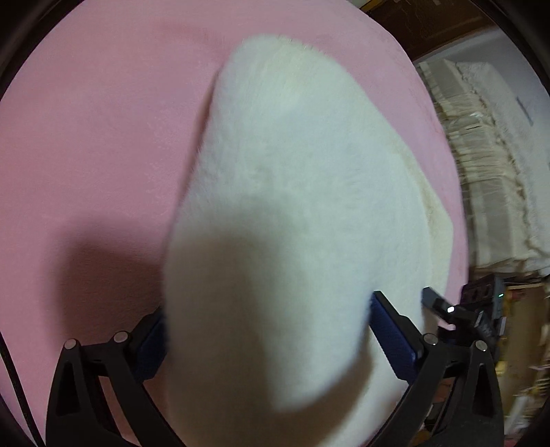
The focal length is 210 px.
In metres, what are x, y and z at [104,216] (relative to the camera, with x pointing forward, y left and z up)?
(0.092, 0.094, 0.009)

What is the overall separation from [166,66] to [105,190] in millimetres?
108

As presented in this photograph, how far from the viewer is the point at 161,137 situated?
111 millimetres

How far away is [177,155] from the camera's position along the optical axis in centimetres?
11.7

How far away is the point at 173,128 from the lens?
0.12 m

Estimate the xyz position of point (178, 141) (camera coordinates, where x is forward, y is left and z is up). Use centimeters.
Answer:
(11.8, 6.0, 5.8)

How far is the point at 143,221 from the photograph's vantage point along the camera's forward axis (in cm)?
10.5

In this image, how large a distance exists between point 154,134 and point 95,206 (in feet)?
0.19

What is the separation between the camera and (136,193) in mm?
102

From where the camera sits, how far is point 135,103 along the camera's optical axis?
101mm

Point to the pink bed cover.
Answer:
(96, 131)

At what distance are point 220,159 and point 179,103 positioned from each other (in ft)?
0.18

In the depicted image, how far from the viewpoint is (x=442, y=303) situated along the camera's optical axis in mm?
214

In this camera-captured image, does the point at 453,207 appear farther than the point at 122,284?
Yes

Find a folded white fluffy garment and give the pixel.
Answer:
[296,193]

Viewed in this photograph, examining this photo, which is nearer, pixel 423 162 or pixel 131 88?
pixel 131 88

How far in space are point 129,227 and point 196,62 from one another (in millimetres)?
141

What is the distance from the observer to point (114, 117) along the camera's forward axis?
9.4 cm
